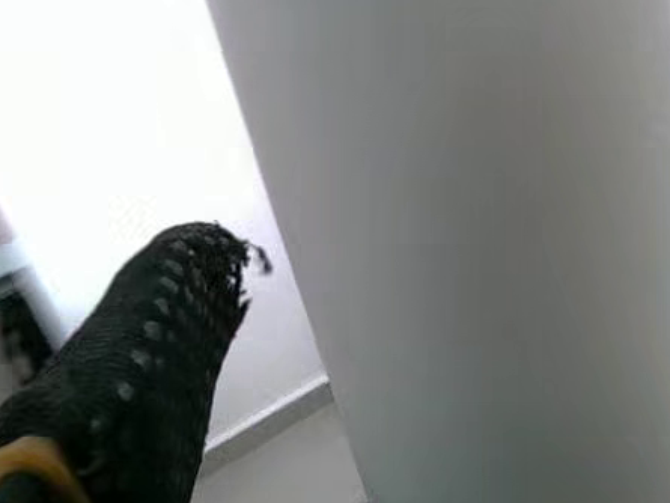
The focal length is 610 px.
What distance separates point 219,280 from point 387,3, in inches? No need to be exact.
roughly 2 inches
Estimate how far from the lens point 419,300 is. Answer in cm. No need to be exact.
Depth: 5 centimeters.
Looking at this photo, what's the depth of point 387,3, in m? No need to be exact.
Maybe 0.04 meters.
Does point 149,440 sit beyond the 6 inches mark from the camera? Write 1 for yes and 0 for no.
0
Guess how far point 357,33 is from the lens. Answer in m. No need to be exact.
About 0.04 meters.
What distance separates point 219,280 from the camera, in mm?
Around 87 millimeters.
